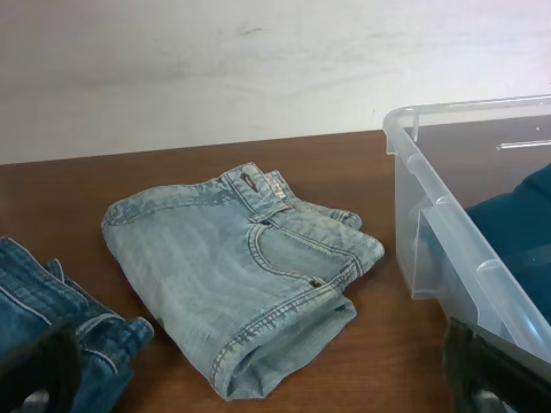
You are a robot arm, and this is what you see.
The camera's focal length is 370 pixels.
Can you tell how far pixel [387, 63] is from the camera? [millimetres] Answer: 556
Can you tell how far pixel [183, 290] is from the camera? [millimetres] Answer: 285
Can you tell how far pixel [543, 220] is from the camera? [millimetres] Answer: 261
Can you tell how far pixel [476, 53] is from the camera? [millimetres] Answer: 547
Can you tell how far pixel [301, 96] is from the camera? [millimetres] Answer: 583
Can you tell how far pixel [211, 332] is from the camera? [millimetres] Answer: 245
